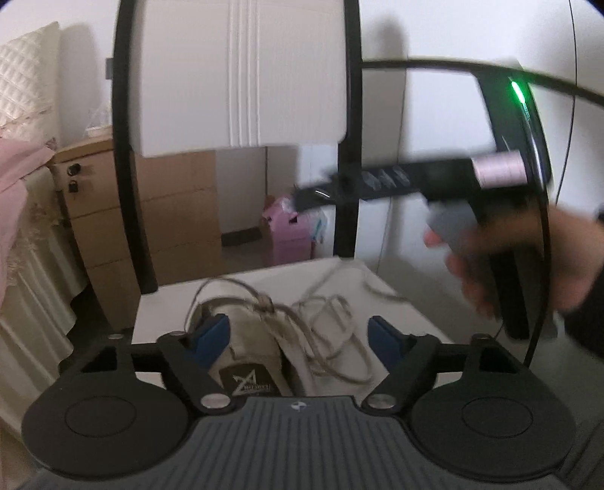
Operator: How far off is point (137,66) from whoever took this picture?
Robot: approx. 25.1 centimetres
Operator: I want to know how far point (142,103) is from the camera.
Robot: approx. 27.5 centimetres
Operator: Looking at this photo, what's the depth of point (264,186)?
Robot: approx. 125.1 centimetres
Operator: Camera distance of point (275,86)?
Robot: approx. 32.7 centimetres
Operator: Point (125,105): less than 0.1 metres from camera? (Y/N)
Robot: N
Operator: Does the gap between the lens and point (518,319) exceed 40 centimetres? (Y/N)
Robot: N
